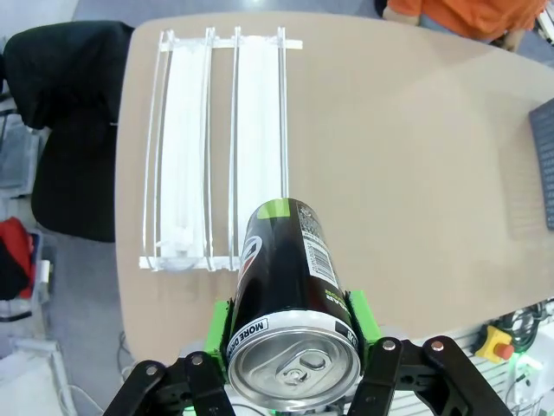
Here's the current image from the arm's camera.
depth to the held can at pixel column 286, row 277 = 5.0 in.
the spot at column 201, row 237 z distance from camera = 17.6 in.
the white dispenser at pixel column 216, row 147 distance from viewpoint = 18.1 in.
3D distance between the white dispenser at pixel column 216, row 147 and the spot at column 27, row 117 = 30.7 in.
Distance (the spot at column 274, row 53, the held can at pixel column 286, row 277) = 18.4 in.
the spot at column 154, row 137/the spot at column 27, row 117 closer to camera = The spot at column 154, row 137.
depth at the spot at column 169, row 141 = 17.7 in.
